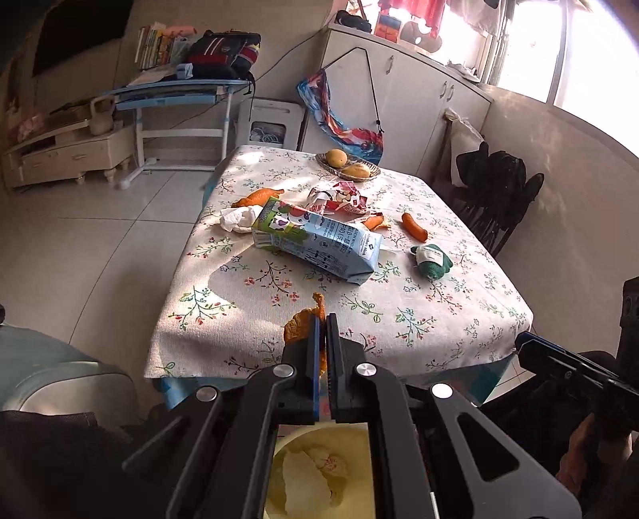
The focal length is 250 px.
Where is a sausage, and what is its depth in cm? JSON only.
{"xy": [415, 227], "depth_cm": 36.7}
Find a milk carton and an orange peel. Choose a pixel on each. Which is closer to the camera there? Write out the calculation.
Milk carton: pixel (320, 240), depth ≈ 22.4 cm
Orange peel: pixel (300, 327), depth ≈ 12.0 cm
Depths: 12.0 < 22.4
Closer: orange peel
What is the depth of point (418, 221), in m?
0.418
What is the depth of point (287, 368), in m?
0.079
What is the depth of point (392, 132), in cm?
129.0
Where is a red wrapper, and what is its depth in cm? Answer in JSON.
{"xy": [340, 198], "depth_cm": 30.1}
